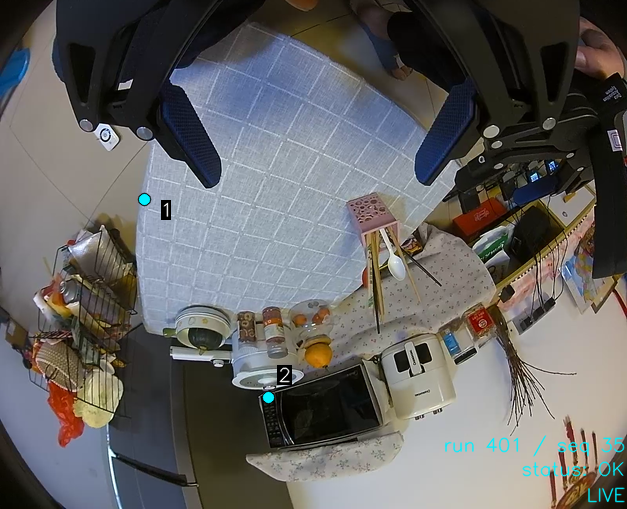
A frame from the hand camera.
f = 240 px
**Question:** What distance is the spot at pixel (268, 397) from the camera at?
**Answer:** 0.825 m

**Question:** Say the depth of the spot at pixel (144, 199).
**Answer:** 0.364 m

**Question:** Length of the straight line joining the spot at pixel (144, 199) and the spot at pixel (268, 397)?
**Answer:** 0.838 m

